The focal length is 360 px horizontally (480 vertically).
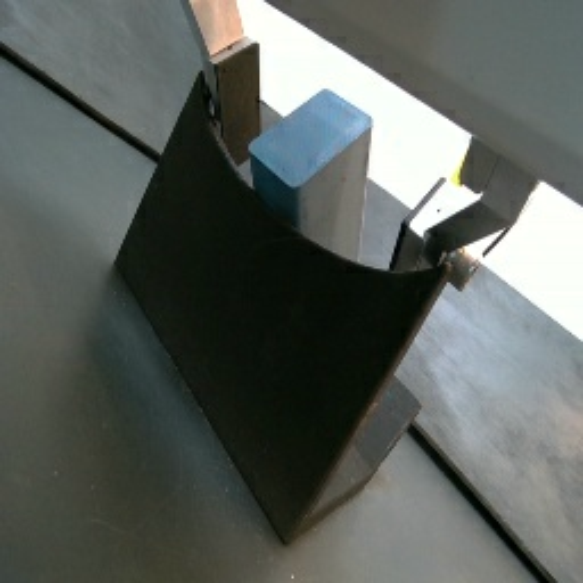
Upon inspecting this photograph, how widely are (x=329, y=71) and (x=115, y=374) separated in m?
0.686

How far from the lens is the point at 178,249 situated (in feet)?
0.468

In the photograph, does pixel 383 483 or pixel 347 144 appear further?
pixel 383 483

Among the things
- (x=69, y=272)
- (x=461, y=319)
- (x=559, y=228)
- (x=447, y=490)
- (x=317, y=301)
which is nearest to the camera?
(x=317, y=301)

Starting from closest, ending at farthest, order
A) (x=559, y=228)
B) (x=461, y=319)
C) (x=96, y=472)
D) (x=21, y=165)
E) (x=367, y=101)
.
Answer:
(x=96, y=472) → (x=21, y=165) → (x=461, y=319) → (x=559, y=228) → (x=367, y=101)

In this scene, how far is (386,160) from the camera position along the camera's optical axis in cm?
60.5

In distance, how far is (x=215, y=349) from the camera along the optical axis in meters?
0.127

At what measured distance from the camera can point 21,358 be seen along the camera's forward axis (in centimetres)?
8.8

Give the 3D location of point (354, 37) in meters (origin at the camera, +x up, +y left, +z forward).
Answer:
(0.043, -0.016, 0.080)

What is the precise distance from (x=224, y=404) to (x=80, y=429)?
0.046 m

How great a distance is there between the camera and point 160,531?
8.0 cm

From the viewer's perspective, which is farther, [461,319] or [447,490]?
[461,319]

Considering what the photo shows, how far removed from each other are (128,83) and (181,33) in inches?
4.66

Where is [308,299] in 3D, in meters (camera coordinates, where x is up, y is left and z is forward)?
(-0.001, -0.007, 0.111)

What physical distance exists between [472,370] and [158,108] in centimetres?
41.1

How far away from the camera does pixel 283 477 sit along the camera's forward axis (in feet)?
0.351

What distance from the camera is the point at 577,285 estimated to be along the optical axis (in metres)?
0.419

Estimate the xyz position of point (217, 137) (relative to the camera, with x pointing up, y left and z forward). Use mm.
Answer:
(46, 26, 140)

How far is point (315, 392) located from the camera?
106mm

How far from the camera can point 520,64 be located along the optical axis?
2.37 inches

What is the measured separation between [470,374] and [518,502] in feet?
0.283

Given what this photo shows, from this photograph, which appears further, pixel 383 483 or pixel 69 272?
pixel 383 483

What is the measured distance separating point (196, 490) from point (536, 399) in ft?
1.095
